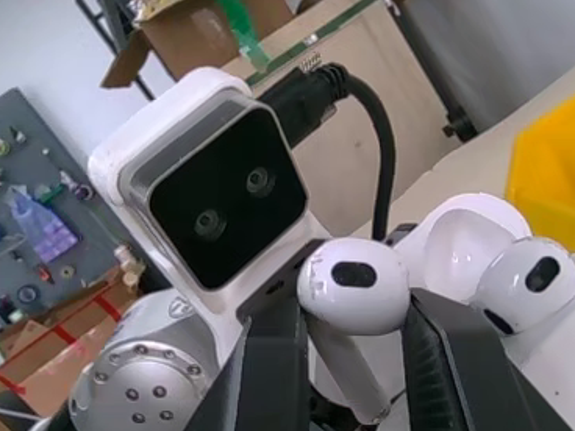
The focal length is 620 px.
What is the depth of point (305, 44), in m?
0.948
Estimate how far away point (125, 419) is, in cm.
24.5
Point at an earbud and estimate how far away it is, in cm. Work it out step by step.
Position in the image: (352, 286)
Edges: (297, 287), (408, 287)
Span in pixels = 408 - 297 = 111 px
Actual span ≈ 1.8 cm
Distance from the camera = focal length · actual span / span in pixels = 620 · 1.8 / 111 = 10.1 cm
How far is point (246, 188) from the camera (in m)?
0.150
